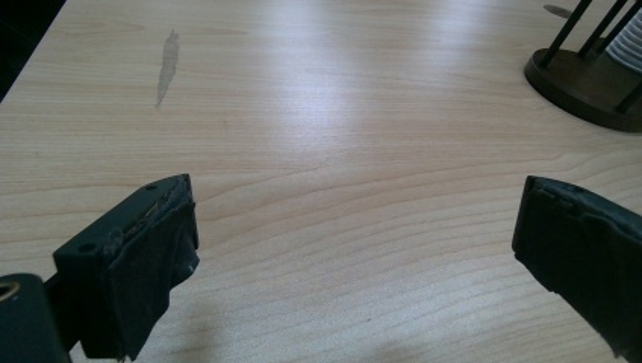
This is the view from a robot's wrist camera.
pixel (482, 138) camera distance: 20.6cm
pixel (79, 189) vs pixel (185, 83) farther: pixel (185, 83)
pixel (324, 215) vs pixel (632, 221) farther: pixel (324, 215)
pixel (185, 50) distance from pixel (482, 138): 20.2cm
